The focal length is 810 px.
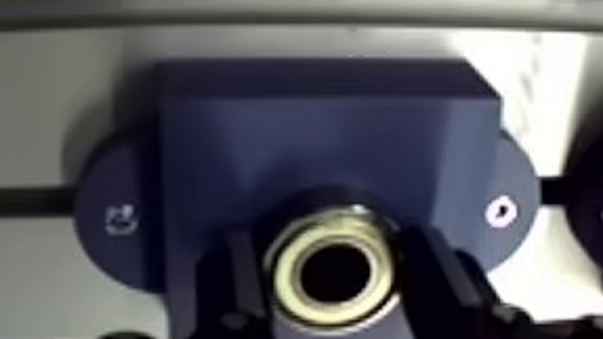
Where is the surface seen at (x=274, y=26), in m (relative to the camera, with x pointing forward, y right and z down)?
(0.185, -0.006, -0.033)

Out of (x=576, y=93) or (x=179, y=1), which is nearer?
(x=179, y=1)

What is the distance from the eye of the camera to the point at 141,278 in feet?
0.656

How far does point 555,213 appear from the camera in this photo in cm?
22.1

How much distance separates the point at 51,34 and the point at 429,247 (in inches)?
3.82

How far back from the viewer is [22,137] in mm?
188

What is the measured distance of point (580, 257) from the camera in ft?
0.753

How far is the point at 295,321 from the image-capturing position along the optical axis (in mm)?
180

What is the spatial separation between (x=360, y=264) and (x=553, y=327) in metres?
0.091

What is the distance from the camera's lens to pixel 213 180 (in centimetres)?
17.3

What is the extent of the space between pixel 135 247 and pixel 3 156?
40mm

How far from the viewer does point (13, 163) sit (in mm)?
190

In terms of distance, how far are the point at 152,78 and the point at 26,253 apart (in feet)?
0.195

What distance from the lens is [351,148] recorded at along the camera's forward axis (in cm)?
17.5

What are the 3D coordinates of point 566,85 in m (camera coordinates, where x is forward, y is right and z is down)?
(0.202, 0.069, -0.022)

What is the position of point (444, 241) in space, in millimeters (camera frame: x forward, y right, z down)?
(170, 31, 15)

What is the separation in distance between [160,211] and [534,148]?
99 mm

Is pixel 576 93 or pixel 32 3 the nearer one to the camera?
pixel 32 3

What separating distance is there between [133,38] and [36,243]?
6.2cm

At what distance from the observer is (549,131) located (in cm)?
20.8
